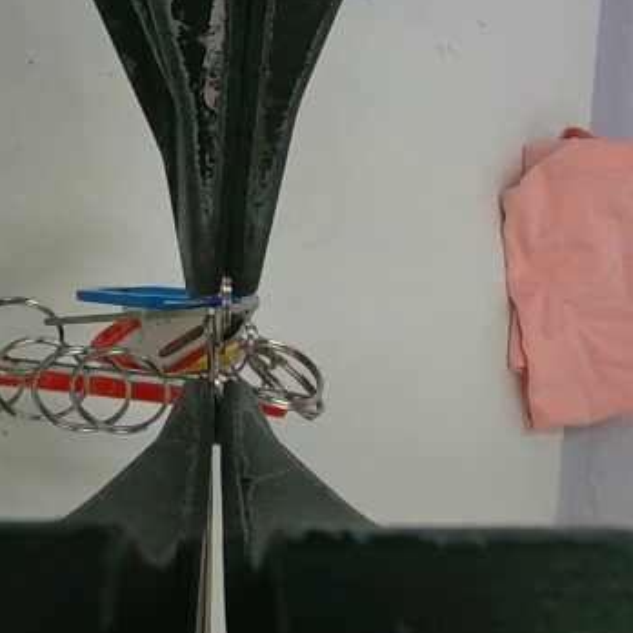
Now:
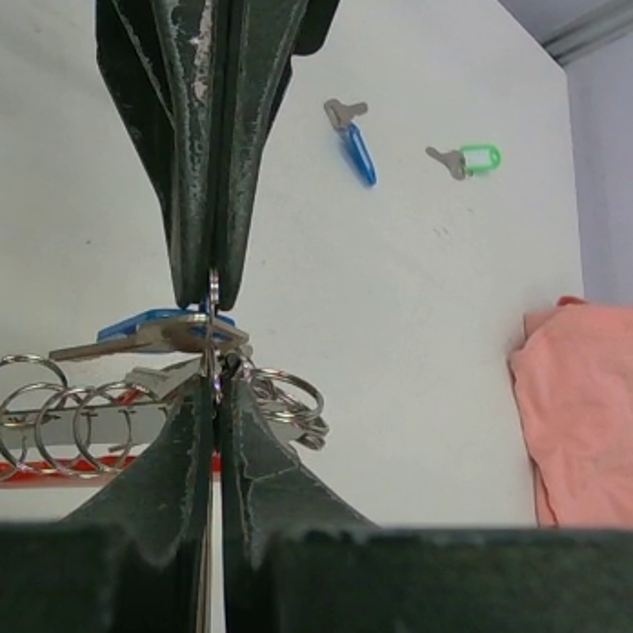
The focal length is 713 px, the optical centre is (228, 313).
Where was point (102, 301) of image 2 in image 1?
[49, 137]
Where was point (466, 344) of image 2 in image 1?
[458, 180]
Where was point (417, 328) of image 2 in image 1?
[407, 163]
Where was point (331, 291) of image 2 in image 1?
[316, 122]
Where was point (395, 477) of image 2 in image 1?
[369, 323]
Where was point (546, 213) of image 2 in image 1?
[564, 28]
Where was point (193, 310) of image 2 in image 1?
moved
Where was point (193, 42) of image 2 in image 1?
moved
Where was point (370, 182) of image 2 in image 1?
out of view
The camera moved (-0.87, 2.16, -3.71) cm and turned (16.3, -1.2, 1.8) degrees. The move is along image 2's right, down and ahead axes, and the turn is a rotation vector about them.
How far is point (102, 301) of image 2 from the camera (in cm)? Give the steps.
Match in image 1: (49, 137)
Lens distortion: small
Corrected for the turn = (49, 137) rotated by (-16.3, 1.2, -1.8) degrees = (67, 349)
Parallax in y = 349 - 301 = 48 px
Pixels from centre = 349 - 313 = 36 px
Depth = (focal length × move down - pixels from centre × move ahead) / parallax = (713 × 2.16 - 36 × (-3.71)) / 48 = (1540.08 - (-133.56)) / 48 = 1673.64 / 48 = 34.9 cm
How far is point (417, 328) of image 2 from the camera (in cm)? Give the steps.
Match in image 1: (407, 163)
Lens distortion: small
Corrected for the turn = (407, 163) rotated by (-16.3, 1.2, -1.8) degrees = (418, 362)
Parallax in y = 362 - 328 = 34 px
Pixels from centre = 362 - 313 = 49 px
Depth = (focal length × move down - pixels from centre × move ahead) / parallax = (713 × 2.16 - 49 × (-3.71)) / 34 = (1540.08 - (-181.79)) / 34 = 1721.87 / 34 = 50.6 cm
